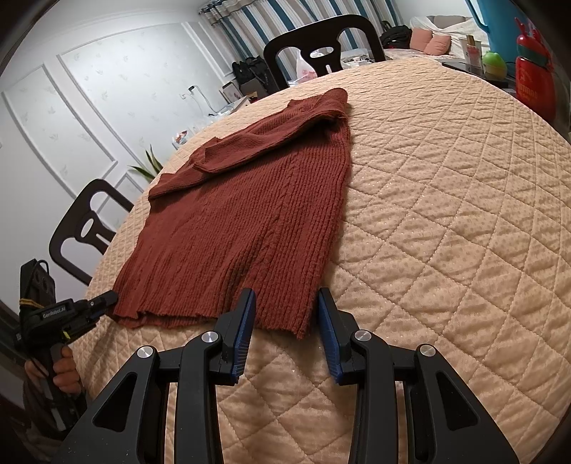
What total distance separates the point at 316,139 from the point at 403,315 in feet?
0.640

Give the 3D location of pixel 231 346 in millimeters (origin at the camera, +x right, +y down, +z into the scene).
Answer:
(-19, 40, 74)

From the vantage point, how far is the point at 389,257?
0.119 metres

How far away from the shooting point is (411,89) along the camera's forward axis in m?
0.237

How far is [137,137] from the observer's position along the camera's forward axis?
1.439 m

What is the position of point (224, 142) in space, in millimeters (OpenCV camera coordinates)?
(-88, -145, 298)

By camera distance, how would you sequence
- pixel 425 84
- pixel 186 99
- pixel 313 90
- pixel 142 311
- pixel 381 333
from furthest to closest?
pixel 186 99 → pixel 313 90 → pixel 425 84 → pixel 142 311 → pixel 381 333

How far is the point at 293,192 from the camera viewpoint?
18.2 cm

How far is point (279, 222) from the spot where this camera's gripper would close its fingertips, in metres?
0.062

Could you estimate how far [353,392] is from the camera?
8.4cm

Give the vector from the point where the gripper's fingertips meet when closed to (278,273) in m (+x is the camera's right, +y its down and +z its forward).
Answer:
(-0.004, -0.015, 0.010)

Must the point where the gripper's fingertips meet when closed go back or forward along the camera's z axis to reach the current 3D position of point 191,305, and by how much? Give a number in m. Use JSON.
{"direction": "forward", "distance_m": 0.028}

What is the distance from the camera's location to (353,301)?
0.114 m

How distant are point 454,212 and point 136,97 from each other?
237.3 cm

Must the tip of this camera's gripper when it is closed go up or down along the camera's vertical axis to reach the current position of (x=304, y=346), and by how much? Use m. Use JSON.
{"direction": "down", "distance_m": 0.022}

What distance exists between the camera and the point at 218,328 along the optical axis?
0.086 m

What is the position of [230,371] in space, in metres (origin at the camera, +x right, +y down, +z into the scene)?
(-0.019, 0.046, 0.066)

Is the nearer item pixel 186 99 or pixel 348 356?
pixel 348 356

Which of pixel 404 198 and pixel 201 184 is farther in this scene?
pixel 201 184

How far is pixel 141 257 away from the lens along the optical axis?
0.257m

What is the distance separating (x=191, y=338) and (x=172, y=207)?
0.727 ft

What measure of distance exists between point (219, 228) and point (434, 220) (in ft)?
0.582

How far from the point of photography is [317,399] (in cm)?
8.9

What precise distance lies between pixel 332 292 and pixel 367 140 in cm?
16.2

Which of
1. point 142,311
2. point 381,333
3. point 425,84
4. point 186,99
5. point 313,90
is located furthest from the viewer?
point 186,99

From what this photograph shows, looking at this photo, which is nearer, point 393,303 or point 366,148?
point 393,303

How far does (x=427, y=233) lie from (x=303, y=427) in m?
0.130
